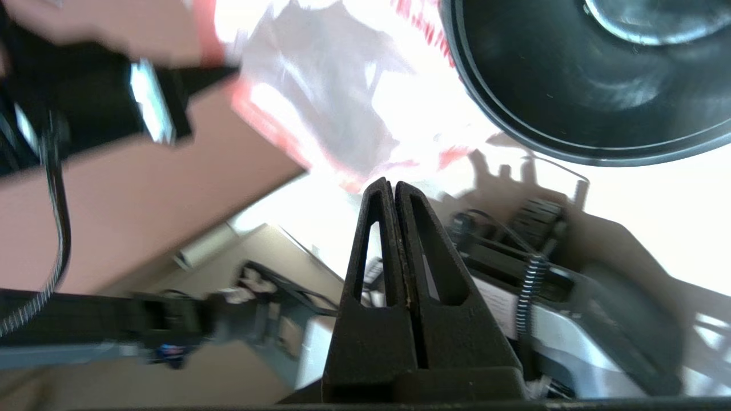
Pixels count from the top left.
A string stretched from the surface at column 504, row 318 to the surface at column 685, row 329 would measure 36.8cm.
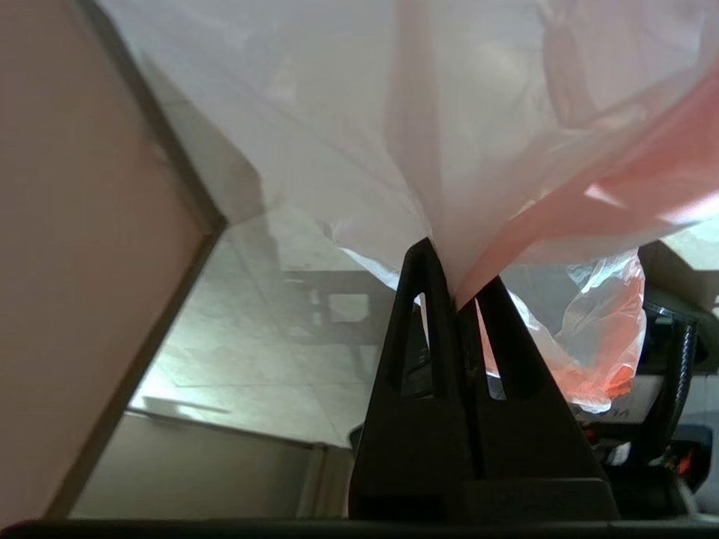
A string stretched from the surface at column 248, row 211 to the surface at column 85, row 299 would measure 28.1cm.
